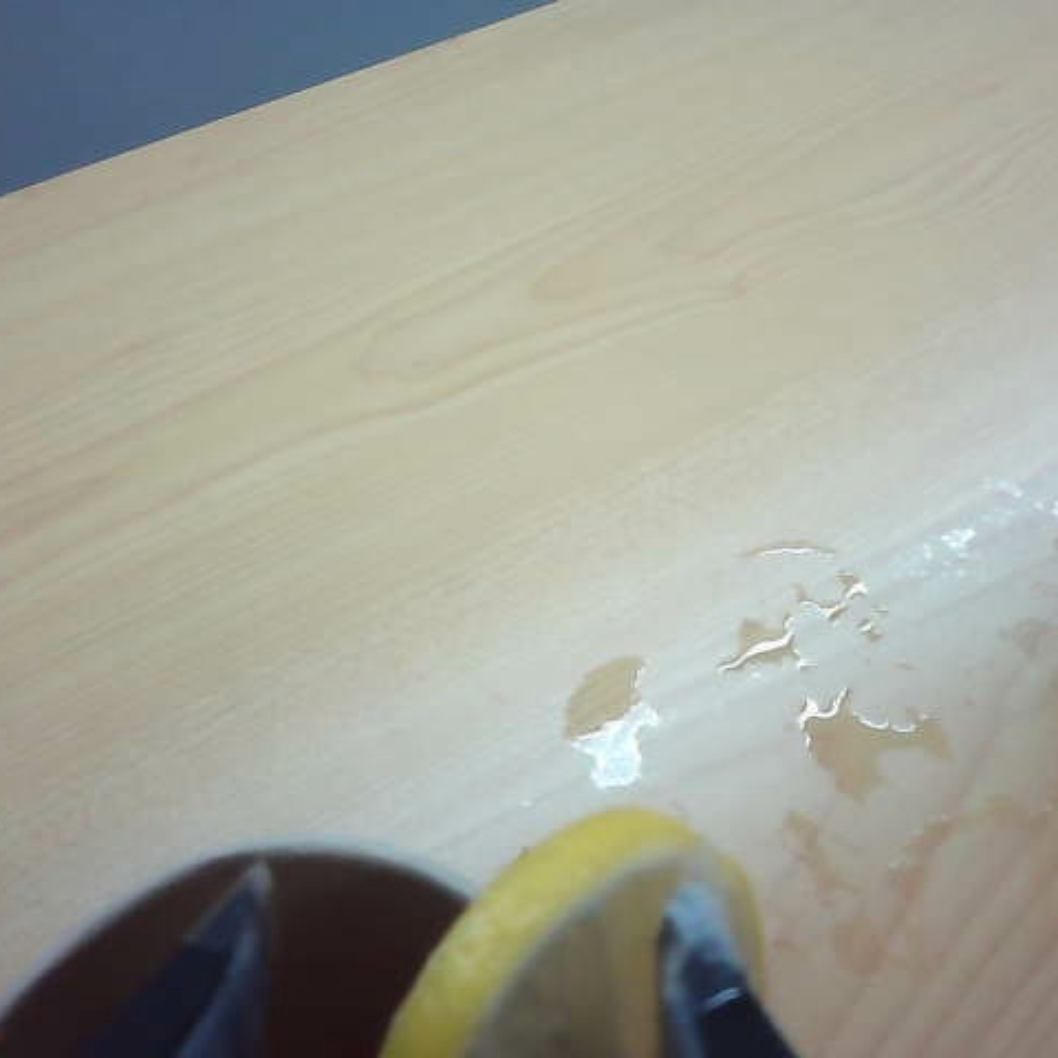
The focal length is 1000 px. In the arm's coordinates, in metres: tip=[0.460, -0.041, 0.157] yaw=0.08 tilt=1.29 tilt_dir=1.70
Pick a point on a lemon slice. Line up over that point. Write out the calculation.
Lemon slice: at (571, 940)
Going straight down, the gripper lands at: (456, 932)
Error right in the picture ~ 0.011 m
Error up in the picture ~ -0.002 m
Picture right, in the arm's axes = (cos(yaw), sin(yaw)) = (cos(0.08), sin(0.08)) = (0.997, 0.080)
Picture up, in the arm's axes = (-sin(yaw), cos(yaw)) = (-0.080, 0.997)
Move = error right * picture right + error up * picture up = 0.011 * (0.997, 0.080) + (-0.002) * (-0.080, 0.997) = (0.011, -0.001) m
Goal = tip + move = (0.460, -0.041) + (0.011, -0.001) = (0.471, -0.042) m
Length of the move = sqrt(0.011**2 + (-0.001)**2) = 0.011 m
Lined up before moving (within 0.02 m)? 0.011 < 0.02, so yes
